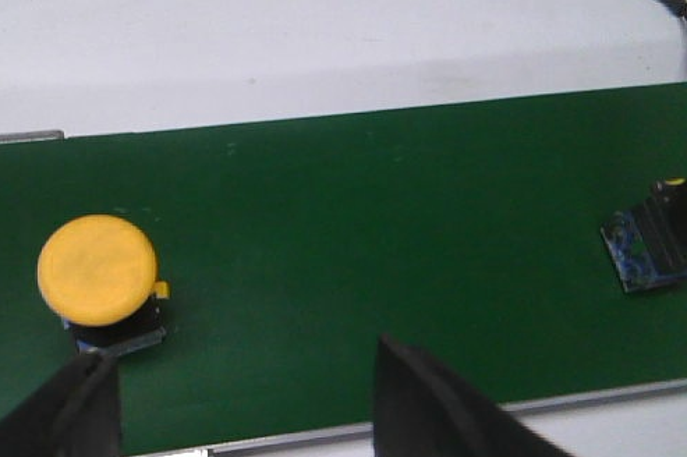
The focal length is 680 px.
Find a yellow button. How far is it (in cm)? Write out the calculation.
Pixel: (98, 259)
Edges: (38, 270), (156, 270)
Apparent span = 156 - 38 = 118 px
Real span ~ 4.0 cm
Depth = focal length * real span / apparent span = 680 * 4.0 / 118 = 23.1 cm
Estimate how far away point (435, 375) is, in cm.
10.0
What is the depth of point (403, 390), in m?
0.11
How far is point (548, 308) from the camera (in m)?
0.30
